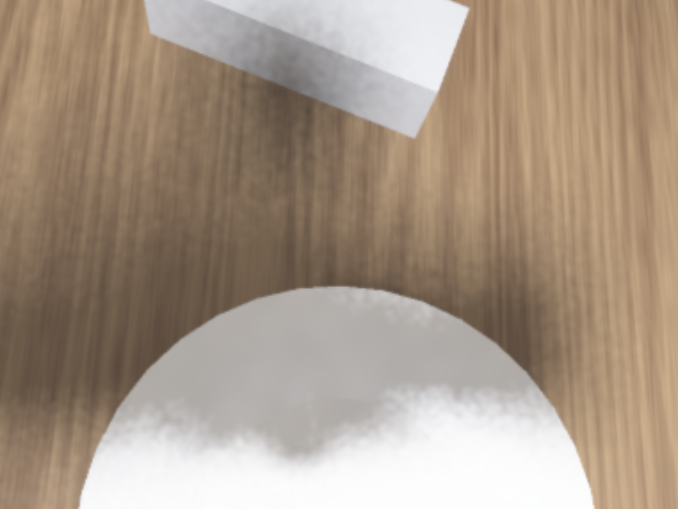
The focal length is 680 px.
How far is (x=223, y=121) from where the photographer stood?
0.757 ft

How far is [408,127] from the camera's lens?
23.5 cm

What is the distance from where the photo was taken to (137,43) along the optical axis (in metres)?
0.24

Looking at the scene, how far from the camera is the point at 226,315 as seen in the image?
19.2 cm

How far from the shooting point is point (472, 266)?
0.23 m

